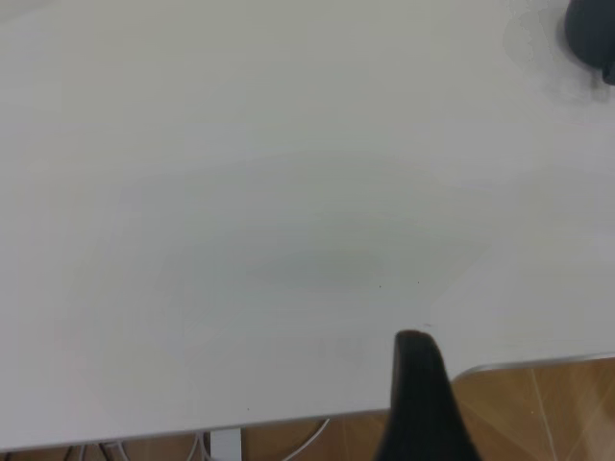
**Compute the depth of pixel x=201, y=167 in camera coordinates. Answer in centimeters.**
55.3 cm.

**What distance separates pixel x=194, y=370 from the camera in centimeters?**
47.4 cm.

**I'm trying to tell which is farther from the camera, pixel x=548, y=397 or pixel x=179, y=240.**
Pixel x=548, y=397.

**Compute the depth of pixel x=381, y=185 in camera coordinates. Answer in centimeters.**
53.8 cm.

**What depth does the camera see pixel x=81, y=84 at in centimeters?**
59.8 cm.

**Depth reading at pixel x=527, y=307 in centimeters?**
48.6 cm.

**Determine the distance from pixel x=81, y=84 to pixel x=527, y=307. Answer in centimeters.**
47.4 cm.

